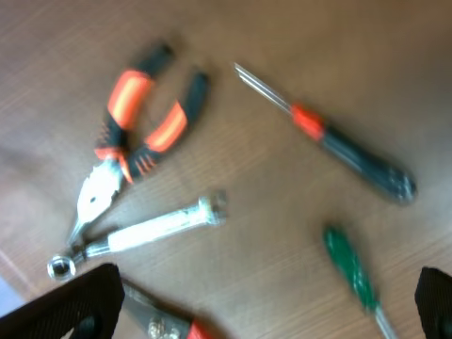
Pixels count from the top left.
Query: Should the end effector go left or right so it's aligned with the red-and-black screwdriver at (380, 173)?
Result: right
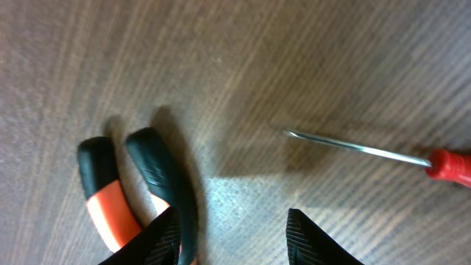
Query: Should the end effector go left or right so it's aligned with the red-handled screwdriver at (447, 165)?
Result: right
